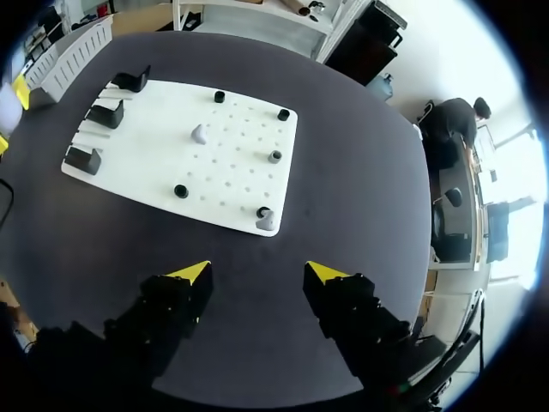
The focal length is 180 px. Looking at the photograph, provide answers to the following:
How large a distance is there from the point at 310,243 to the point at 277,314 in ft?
0.28

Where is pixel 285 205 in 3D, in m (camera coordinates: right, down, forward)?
(0.023, 0.005, 0.190)

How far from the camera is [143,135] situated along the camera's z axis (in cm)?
16.1

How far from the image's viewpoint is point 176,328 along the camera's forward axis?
0.05 m

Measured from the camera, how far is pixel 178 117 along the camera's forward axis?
0.18 m

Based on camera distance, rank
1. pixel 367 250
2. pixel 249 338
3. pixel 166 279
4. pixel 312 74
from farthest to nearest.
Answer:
pixel 312 74 → pixel 367 250 → pixel 249 338 → pixel 166 279

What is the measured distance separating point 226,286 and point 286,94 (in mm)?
252

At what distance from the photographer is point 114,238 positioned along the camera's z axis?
0.450 feet

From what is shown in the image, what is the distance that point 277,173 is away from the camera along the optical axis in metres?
0.19

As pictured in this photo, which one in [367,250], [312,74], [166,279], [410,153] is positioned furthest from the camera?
[410,153]

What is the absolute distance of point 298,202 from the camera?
195 mm

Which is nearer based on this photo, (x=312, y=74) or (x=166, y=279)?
(x=166, y=279)

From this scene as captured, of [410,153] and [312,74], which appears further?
[410,153]

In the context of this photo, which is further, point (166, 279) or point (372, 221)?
point (372, 221)

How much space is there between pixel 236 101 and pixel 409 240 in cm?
35.2

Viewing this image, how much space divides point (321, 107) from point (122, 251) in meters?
0.31

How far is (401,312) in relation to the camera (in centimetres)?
20.9

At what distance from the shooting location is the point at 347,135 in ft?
0.78

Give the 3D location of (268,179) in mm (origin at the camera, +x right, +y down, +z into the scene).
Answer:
(4, -21, 186)

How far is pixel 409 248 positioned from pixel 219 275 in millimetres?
311

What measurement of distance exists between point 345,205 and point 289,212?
0.08 metres

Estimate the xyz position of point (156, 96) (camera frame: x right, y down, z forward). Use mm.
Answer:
(-136, -132, 173)

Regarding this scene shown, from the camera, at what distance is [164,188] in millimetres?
158
